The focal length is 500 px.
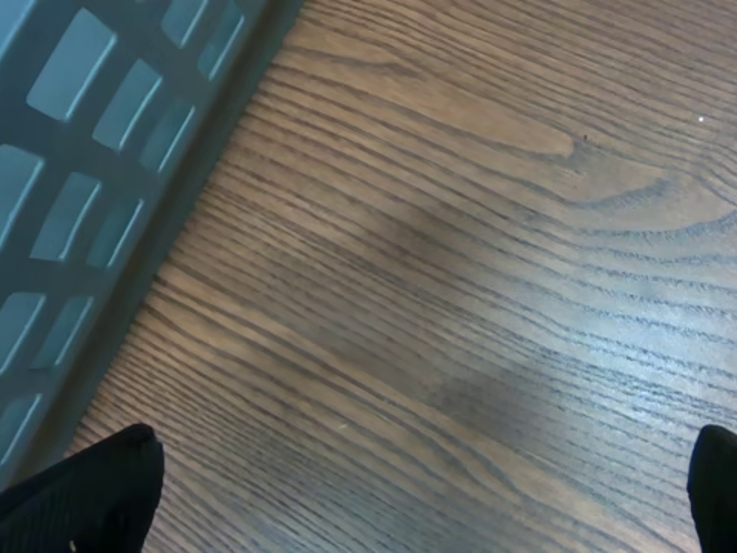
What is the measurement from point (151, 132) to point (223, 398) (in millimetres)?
109

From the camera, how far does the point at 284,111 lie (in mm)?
228

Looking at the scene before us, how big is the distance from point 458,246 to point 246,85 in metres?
0.114

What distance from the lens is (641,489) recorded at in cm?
17.7

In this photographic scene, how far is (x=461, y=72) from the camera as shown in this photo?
0.702 feet

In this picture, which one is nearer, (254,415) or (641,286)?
(641,286)

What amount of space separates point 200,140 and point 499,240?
12.7 cm

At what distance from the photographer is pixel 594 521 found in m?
0.179

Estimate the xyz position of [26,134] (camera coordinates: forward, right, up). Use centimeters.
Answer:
(12.7, -8.0, 3.4)

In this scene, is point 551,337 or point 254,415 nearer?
point 551,337

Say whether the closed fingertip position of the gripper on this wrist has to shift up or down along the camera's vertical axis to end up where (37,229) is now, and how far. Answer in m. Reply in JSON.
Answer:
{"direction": "up", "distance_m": 0.047}

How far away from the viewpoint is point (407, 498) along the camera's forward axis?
0.194 meters

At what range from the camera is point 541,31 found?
0.209 m

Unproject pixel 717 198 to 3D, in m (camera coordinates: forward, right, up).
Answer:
(0.185, 0.140, 0.031)

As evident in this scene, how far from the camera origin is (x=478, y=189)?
0.674 ft

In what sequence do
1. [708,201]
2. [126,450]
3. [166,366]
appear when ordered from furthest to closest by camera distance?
[166,366] > [708,201] > [126,450]

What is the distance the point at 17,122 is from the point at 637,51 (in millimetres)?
217

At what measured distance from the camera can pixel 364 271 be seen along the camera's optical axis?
21.1 centimetres

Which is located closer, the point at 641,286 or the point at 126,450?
the point at 126,450

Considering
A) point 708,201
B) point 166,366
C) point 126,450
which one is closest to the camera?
point 126,450

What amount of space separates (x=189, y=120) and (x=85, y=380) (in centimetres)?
11.1

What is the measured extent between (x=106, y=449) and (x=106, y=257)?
0.111 metres

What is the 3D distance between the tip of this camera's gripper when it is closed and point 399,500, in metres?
0.114

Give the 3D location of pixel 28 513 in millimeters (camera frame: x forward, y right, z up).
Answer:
(66, -42, -29)

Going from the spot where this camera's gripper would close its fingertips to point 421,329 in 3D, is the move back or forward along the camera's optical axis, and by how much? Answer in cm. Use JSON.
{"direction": "forward", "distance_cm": 10.8}

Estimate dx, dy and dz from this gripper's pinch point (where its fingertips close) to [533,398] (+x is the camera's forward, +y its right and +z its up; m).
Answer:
(0.095, 0.055, -0.013)

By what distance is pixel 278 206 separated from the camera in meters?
0.223
